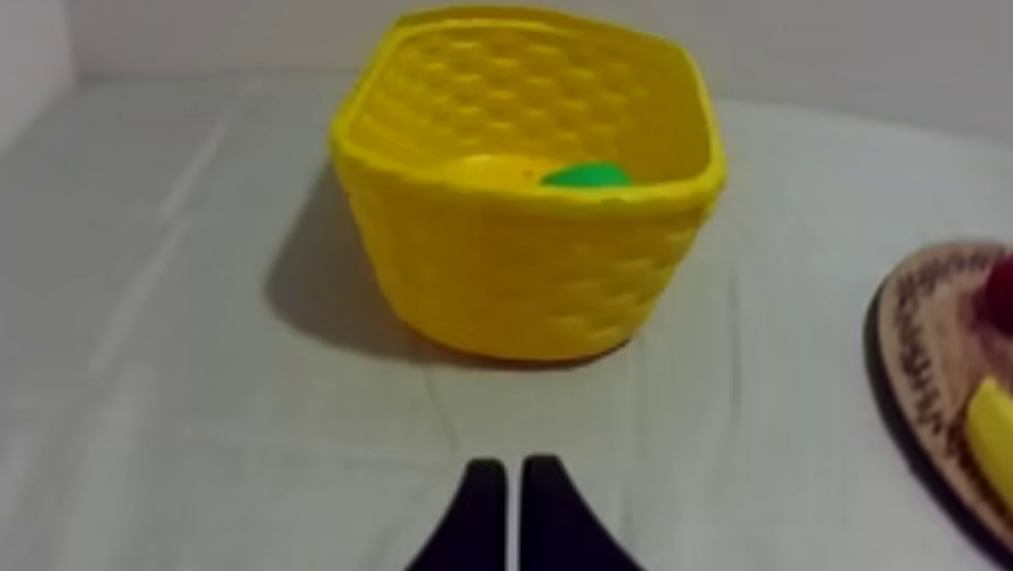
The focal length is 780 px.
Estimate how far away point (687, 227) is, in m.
0.361
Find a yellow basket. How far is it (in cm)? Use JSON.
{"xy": [507, 93], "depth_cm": 53.5}
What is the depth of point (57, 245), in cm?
47.4
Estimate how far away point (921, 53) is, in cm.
64.7
